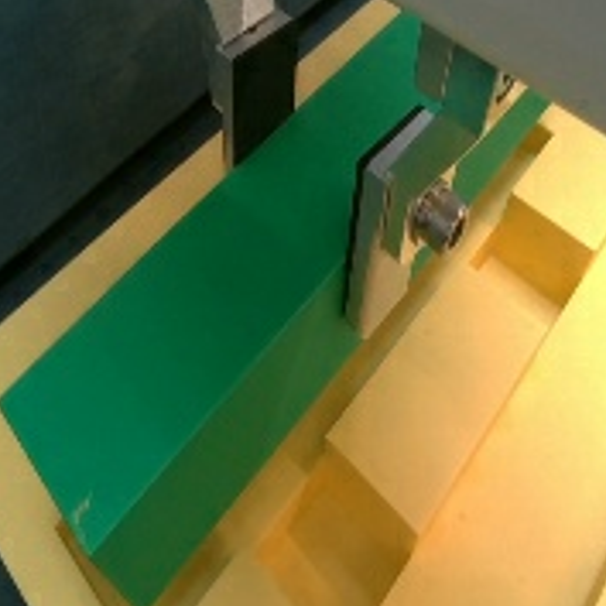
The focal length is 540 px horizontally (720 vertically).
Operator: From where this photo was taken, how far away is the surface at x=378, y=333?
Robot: Maybe 184 millimetres.
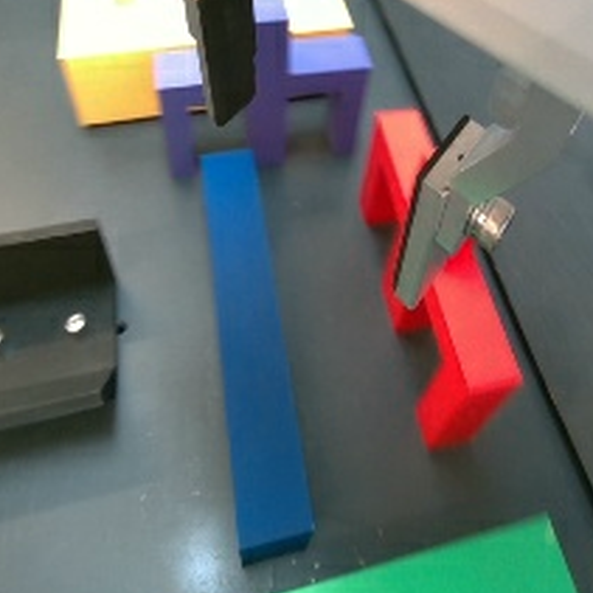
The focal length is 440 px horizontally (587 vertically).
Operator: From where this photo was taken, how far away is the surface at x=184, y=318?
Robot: Maybe 299 millimetres.
